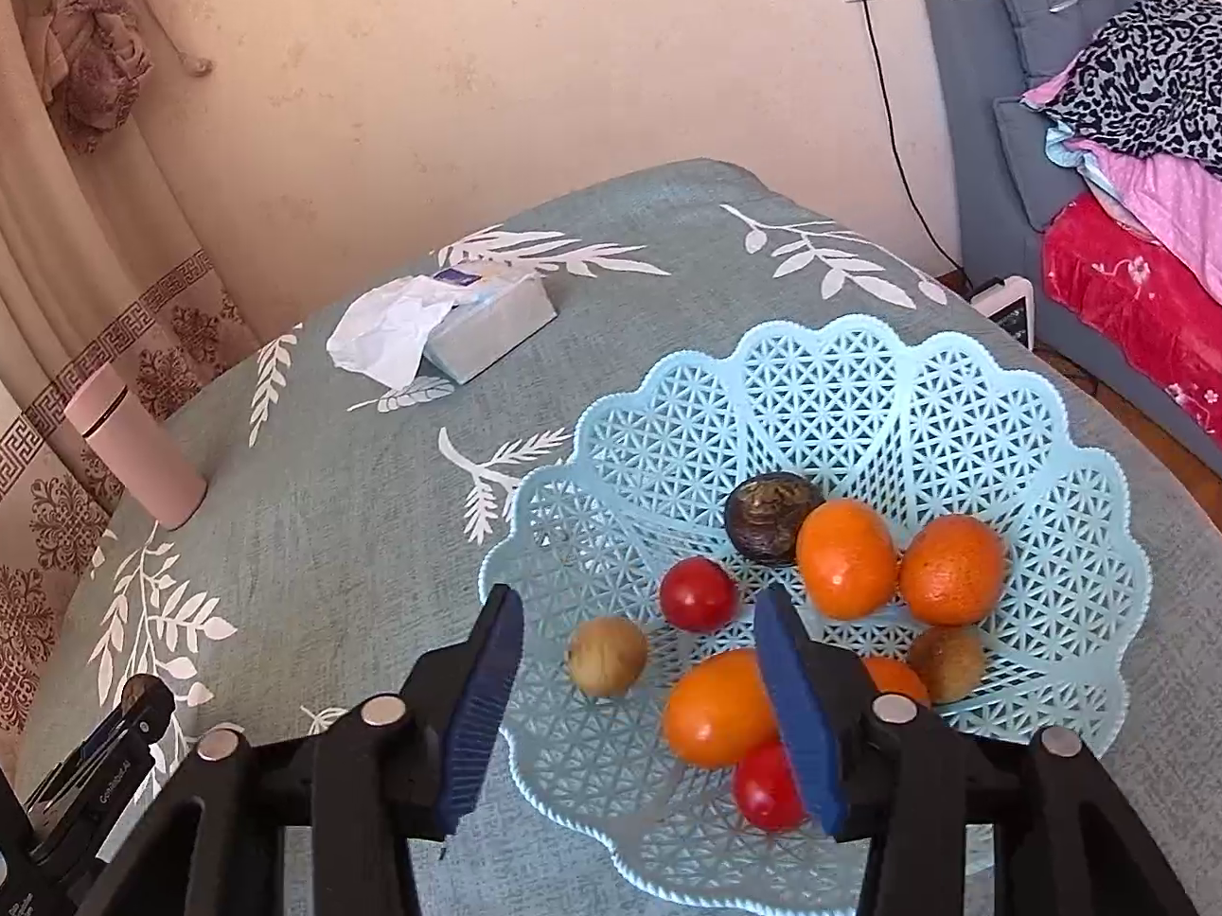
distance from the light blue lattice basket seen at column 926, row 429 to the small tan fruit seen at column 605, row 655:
0.152 m
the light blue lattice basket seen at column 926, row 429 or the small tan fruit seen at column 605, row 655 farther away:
the light blue lattice basket
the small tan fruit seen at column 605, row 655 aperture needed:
0.026 m
